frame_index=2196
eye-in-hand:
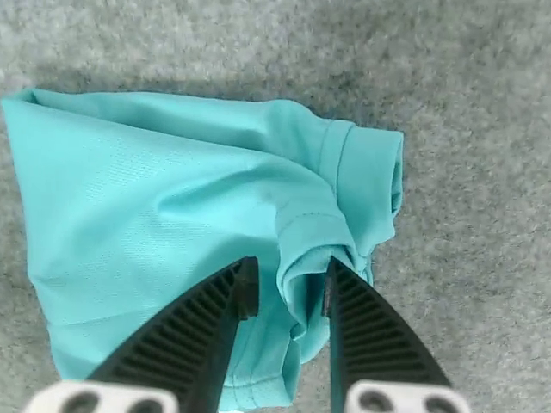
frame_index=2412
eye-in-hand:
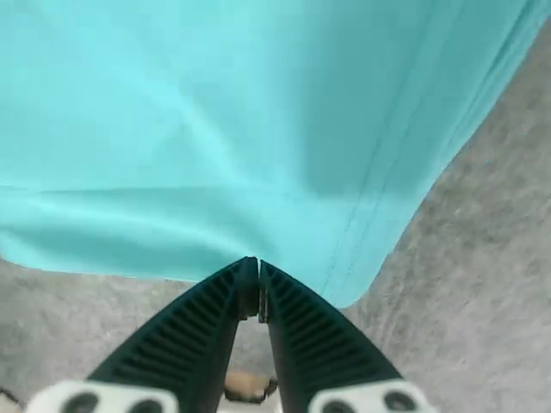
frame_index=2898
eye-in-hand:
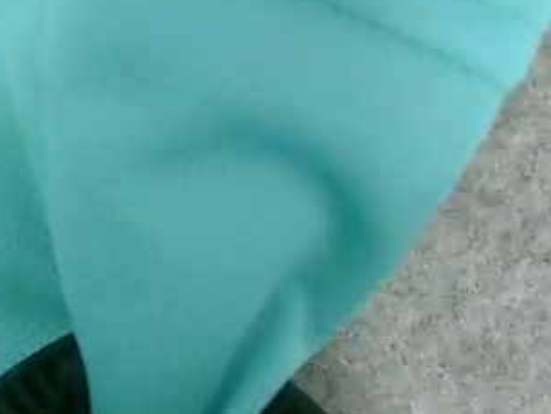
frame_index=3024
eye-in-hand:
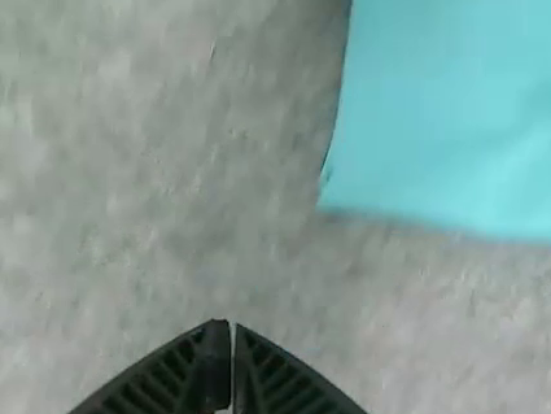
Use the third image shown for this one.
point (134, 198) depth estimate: 13.6cm
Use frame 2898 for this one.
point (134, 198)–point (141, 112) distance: 1.5cm
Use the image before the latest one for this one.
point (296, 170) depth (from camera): 14.1cm
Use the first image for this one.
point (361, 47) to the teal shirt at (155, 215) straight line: 11.2cm
